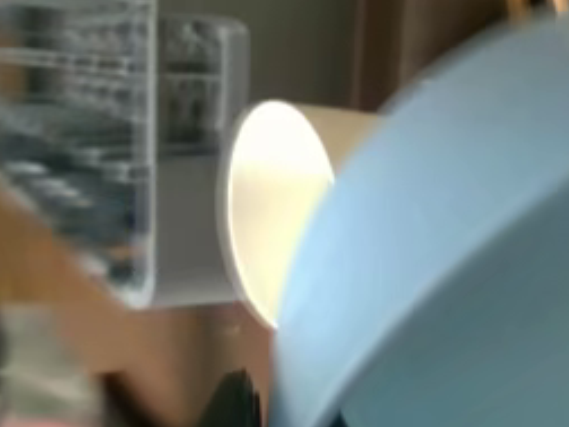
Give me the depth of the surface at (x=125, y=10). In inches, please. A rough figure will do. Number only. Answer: 22
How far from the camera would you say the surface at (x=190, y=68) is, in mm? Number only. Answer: 317
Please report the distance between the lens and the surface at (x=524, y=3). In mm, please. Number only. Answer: 251
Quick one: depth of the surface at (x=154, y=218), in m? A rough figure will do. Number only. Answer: 0.32
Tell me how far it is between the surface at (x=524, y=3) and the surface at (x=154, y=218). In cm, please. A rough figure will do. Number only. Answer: 17
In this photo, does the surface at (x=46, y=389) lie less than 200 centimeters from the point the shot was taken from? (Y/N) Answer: Y
